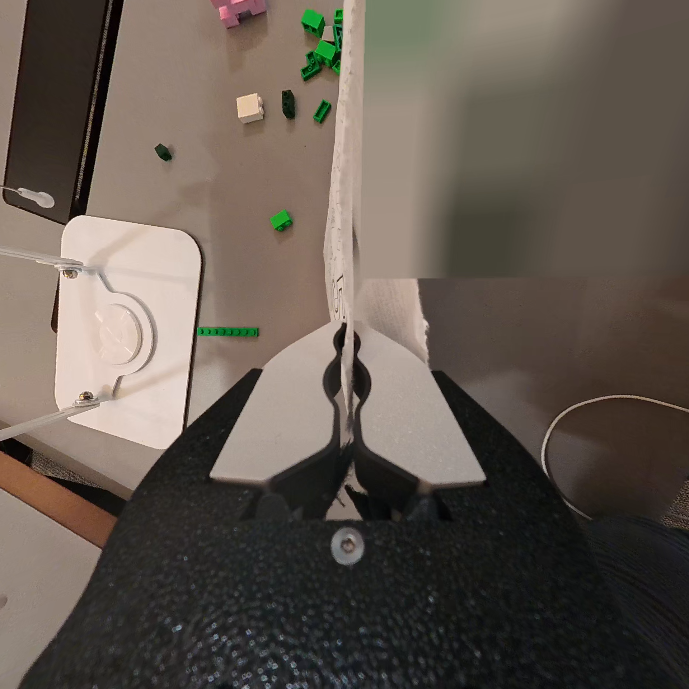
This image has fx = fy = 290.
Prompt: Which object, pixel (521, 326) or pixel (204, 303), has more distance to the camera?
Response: Pixel (204, 303)

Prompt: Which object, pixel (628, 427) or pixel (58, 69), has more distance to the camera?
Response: Pixel (58, 69)

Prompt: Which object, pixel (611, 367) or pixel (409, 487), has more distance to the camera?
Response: Pixel (611, 367)

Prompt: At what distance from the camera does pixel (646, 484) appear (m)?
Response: About 0.220 m

